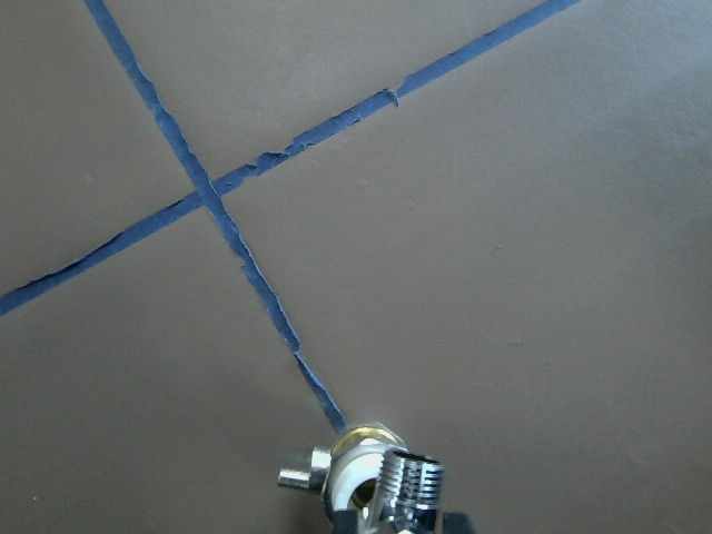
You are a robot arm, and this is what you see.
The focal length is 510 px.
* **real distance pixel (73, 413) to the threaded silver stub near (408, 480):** 210 mm.
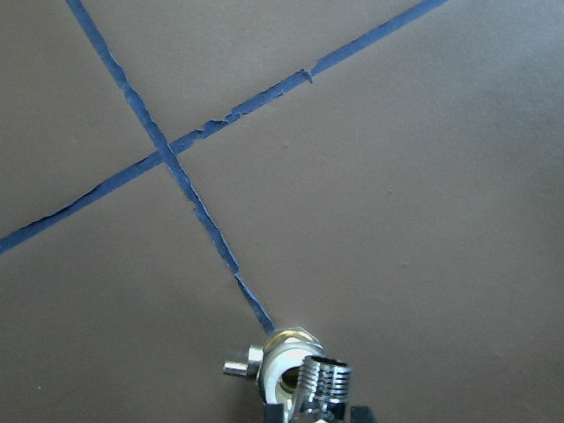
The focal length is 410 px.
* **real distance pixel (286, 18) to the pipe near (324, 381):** 284 mm.
